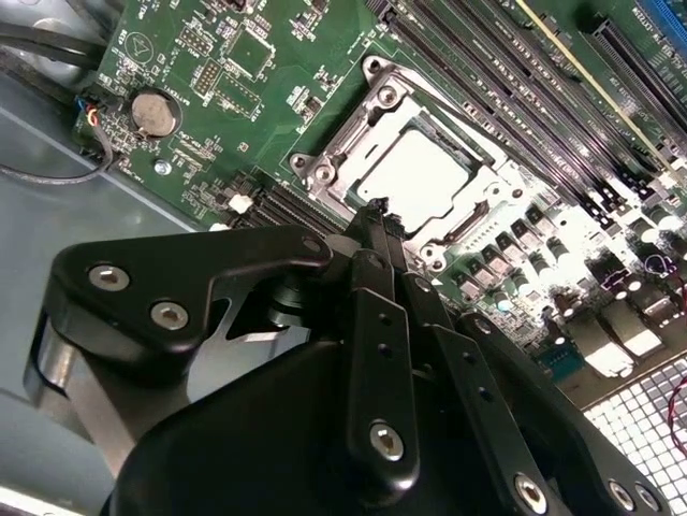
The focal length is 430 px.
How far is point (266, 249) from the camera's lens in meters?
0.101

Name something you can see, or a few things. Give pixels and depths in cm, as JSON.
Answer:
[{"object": "cpu cover", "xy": [347, 148], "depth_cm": 19.8}, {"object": "coin battery", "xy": [154, 111], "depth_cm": 19.2}]

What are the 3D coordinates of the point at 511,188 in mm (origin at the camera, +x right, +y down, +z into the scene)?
(83, -33, 209)

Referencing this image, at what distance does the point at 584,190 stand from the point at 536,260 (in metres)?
0.046

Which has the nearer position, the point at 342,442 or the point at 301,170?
the point at 342,442

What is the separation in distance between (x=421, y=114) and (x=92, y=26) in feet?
0.507

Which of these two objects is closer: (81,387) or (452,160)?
(81,387)

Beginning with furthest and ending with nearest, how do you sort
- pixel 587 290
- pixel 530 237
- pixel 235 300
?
1. pixel 587 290
2. pixel 530 237
3. pixel 235 300

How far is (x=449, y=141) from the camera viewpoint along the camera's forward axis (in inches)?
7.77

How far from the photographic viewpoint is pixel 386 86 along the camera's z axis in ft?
0.595

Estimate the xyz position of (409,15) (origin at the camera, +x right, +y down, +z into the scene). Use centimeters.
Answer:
(2.7, -9.6, 16.9)

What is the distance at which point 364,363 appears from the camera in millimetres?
77

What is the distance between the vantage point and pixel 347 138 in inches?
7.67

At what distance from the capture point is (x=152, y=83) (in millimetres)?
192

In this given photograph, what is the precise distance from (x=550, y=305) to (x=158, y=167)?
0.757 feet

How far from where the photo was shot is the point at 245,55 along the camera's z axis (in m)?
0.184

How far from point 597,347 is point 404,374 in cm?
19.9

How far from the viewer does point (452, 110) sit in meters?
0.172
